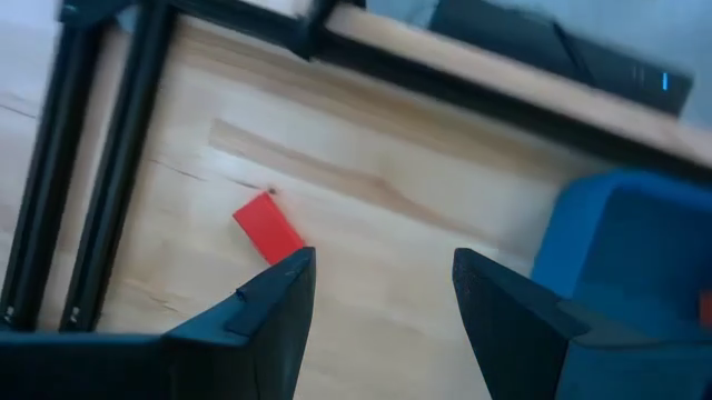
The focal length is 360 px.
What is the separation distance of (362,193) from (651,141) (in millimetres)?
224

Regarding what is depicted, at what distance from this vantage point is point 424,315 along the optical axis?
0.305 m

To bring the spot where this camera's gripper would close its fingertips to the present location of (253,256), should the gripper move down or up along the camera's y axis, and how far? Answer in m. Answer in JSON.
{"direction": "down", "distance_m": 0.026}

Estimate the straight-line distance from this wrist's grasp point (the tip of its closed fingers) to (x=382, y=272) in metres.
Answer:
0.198

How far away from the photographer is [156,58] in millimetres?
280

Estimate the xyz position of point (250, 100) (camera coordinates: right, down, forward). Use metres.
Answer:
(-0.087, -0.083, 0.291)

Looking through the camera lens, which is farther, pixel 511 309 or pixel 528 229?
pixel 528 229

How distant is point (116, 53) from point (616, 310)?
1.504 ft

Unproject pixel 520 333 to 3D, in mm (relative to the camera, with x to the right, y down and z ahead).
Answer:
(32, 26, 70)

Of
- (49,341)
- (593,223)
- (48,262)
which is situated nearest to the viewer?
(49,341)

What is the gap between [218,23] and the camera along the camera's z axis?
0.278 m

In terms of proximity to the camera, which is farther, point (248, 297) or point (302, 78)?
point (302, 78)

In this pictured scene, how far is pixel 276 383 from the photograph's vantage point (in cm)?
7.2

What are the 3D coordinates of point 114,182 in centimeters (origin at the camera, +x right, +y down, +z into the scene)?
(-19.9, -1.7, 29.1)

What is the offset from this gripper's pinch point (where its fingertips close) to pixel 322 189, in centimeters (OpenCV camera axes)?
(-4.0, -3.1, 18.8)

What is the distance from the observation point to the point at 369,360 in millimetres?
314

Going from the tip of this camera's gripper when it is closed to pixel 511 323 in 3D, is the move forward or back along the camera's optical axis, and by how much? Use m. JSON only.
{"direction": "back", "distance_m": 0.036}

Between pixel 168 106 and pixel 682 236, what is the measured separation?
0.429m

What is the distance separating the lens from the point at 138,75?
280 mm

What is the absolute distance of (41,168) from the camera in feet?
0.964

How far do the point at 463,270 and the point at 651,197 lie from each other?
27.4 cm

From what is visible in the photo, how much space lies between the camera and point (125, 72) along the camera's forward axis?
27.7 cm

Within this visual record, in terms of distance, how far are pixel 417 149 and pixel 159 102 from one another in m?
0.216

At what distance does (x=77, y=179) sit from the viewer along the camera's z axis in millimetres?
299

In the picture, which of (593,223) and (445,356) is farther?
(445,356)

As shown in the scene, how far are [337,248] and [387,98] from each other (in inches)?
5.07

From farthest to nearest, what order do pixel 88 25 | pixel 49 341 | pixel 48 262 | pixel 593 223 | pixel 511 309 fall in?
pixel 48 262 > pixel 88 25 > pixel 593 223 > pixel 511 309 > pixel 49 341
